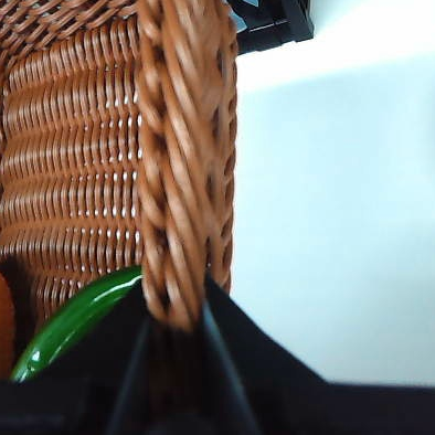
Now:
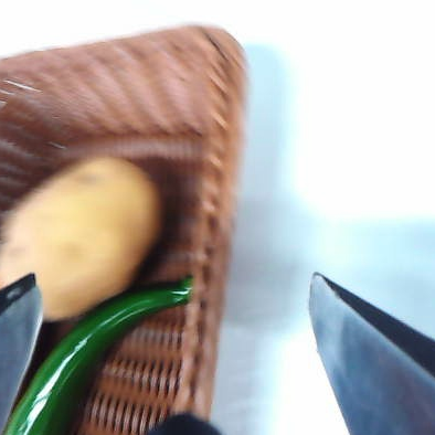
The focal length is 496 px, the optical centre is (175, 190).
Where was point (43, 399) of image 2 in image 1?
on the gripper
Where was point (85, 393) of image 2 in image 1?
on the gripper
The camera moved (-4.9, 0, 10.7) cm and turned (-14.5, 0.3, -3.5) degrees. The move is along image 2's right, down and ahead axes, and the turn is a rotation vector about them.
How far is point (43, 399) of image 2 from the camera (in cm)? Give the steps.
Same point in image 1: it moves with the camera, so can't triangulate
Estimated depth: about 5.6 cm
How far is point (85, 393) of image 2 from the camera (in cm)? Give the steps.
Same point in image 1: it moves with the camera, so can't triangulate
Estimated depth: about 6.0 cm
